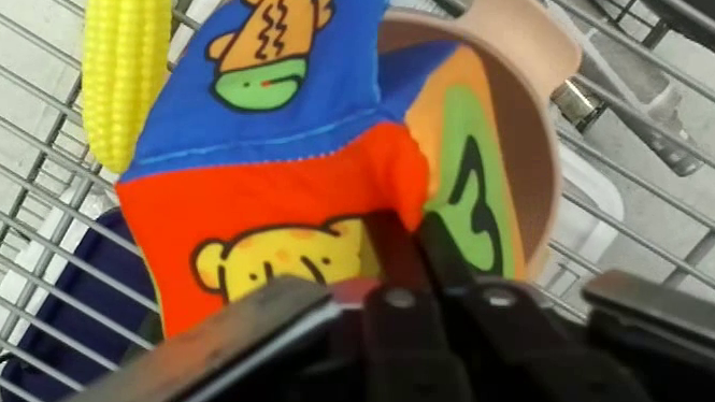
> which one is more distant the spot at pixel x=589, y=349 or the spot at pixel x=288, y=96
The spot at pixel x=288, y=96
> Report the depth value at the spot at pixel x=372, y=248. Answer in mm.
156mm
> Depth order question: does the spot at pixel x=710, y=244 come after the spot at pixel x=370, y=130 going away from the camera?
Yes
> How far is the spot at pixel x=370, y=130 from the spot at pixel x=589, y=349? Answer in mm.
70mm
